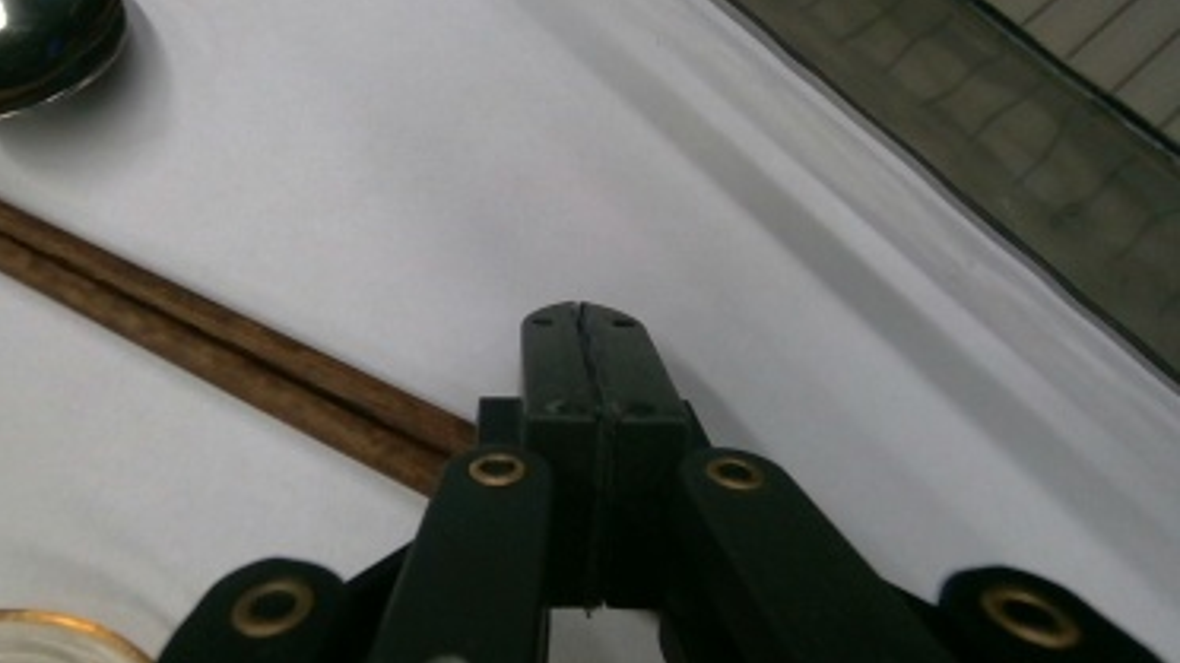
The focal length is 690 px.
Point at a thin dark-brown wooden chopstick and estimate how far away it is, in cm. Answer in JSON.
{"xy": [366, 417], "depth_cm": 11.2}
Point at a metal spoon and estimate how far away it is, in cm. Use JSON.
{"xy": [39, 42], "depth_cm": 12.4}
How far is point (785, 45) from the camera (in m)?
0.133
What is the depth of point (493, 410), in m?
0.085
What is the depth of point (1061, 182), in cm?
10.6
